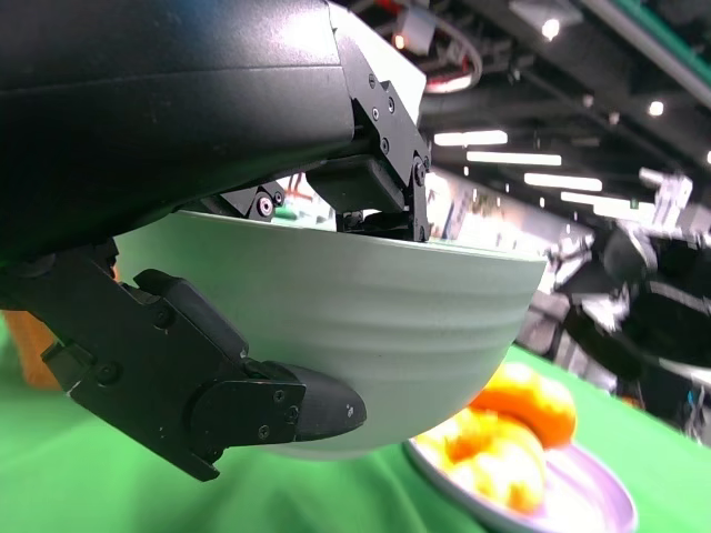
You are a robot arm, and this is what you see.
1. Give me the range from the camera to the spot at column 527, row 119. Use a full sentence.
Relative to the camera, the spot at column 527, row 119 sits at a depth of 222.8 in.
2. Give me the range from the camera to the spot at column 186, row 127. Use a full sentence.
Relative to the camera, the spot at column 186, row 127 sits at a depth of 2.2 in.
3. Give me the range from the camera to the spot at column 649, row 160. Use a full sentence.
Relative to the camera, the spot at column 649, row 160 sits at a depth of 216.5 in.
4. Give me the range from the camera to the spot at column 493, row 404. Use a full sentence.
Relative to the camera, the spot at column 493, row 404 sits at a depth of 15.0 in.
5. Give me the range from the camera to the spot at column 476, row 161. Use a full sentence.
Relative to the camera, the spot at column 476, row 161 sits at a depth of 249.0 in.
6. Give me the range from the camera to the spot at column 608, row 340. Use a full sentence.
Relative to the camera, the spot at column 608, row 340 sits at a depth of 11.5 in.
